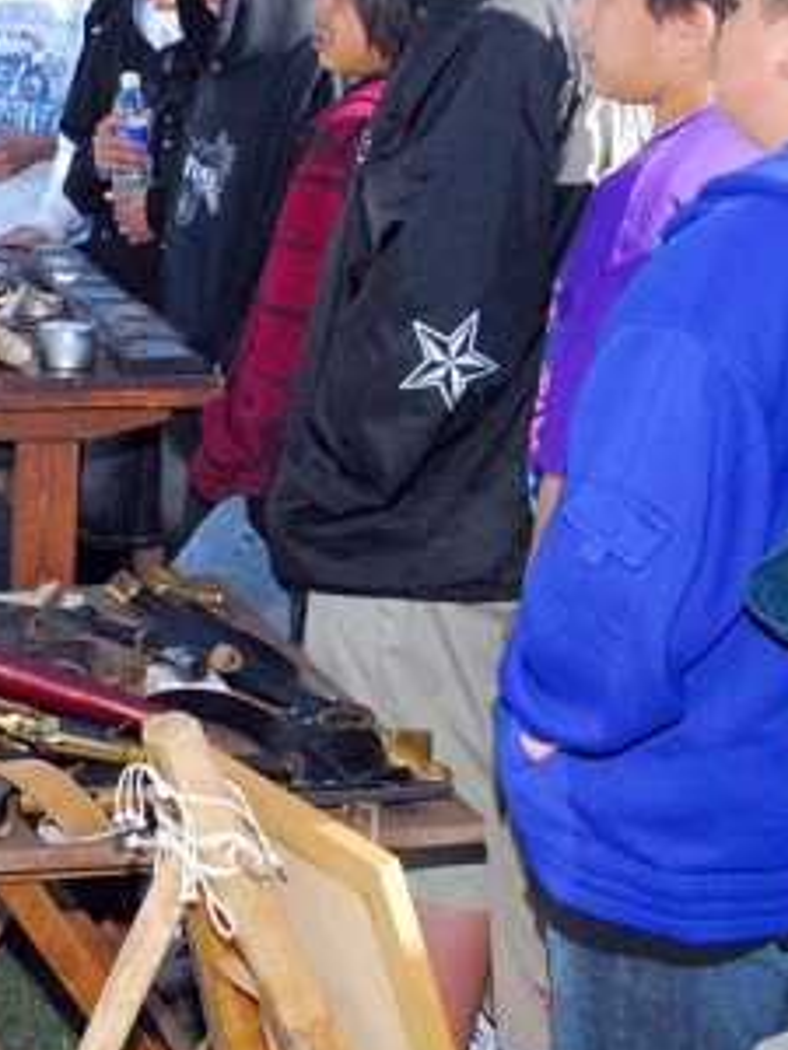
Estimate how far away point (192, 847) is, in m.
2.45
